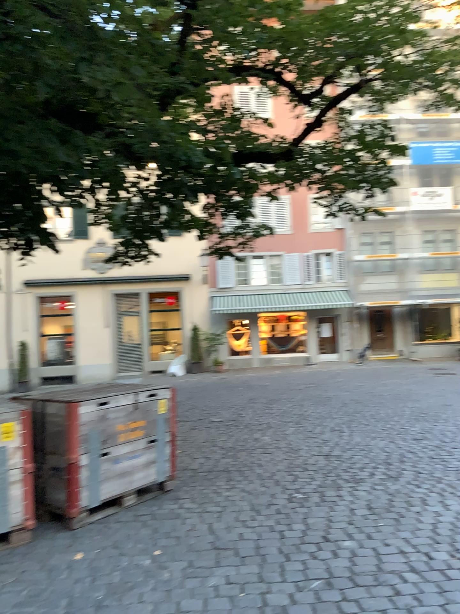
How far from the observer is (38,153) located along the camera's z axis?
4.28 meters

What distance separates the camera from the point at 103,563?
126 inches

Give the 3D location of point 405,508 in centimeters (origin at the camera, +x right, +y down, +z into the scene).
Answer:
(136, 161, 396)

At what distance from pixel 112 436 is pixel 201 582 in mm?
1545

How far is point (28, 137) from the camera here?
4000mm

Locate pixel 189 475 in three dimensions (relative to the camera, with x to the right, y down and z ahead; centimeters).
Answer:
(-38, 168, 494)

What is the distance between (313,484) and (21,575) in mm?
2499

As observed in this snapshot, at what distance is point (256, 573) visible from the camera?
3014 mm

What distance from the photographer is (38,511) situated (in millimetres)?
4031

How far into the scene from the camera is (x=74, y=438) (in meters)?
3.93

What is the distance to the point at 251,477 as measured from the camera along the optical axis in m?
4.82

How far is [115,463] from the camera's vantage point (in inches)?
164

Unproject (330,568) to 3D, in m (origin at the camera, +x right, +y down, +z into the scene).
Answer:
(0.61, 1.60, 3.05)

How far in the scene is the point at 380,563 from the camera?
122 inches
